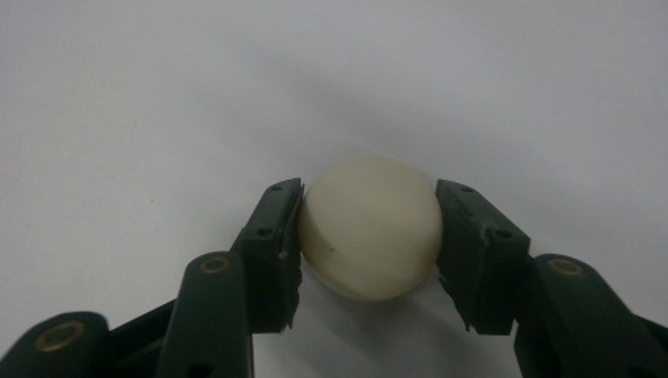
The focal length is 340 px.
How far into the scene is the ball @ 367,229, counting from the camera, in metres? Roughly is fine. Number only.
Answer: 0.08
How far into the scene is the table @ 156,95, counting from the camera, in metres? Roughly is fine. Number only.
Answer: 0.13
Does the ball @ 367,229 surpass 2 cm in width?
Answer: yes
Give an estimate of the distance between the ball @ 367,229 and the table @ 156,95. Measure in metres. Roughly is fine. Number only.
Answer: 0.10
